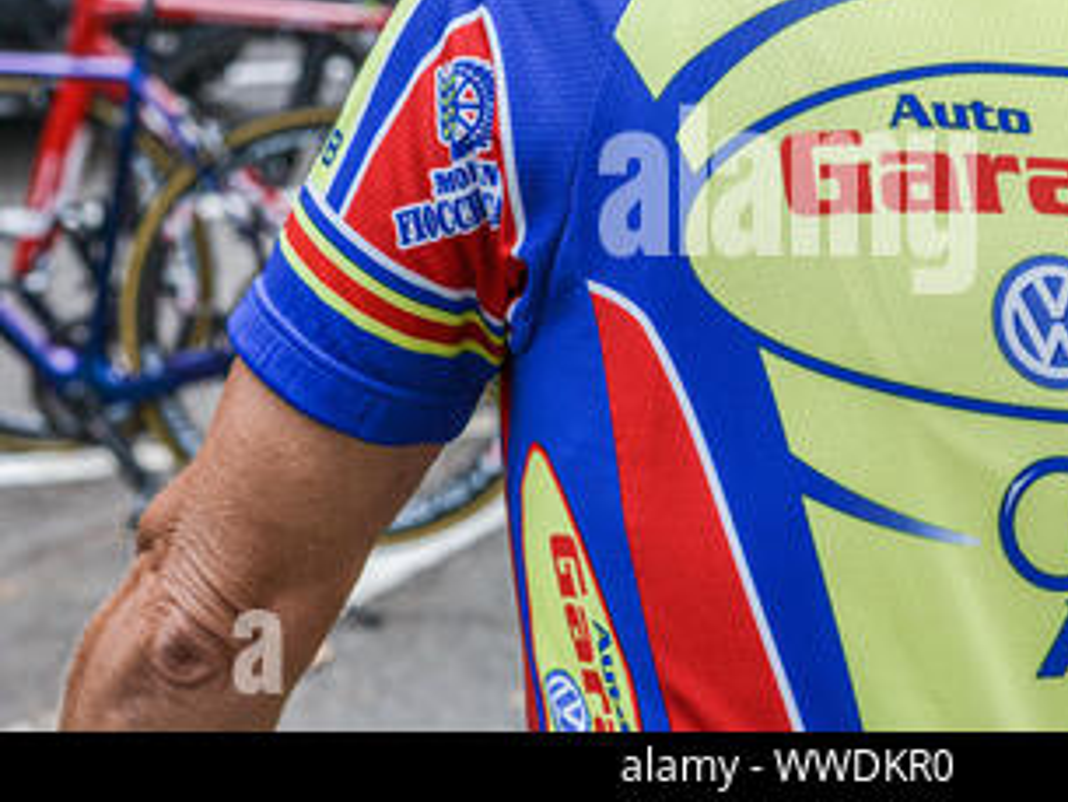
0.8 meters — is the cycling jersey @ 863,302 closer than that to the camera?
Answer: no
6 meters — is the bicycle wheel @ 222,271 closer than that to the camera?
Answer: yes
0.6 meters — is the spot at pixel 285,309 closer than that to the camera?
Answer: no
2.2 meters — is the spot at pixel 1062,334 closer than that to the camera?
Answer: yes
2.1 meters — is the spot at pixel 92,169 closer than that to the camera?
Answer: no
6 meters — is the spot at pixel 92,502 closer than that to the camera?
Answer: yes
